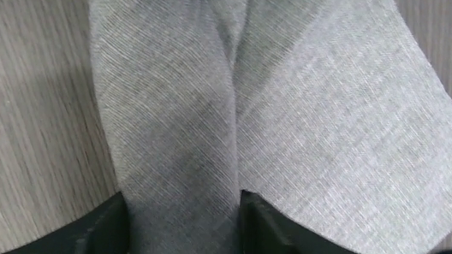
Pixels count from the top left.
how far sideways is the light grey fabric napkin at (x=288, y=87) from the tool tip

4.8 cm to the right

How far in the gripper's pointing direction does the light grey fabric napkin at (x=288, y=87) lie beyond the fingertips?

4.4 cm

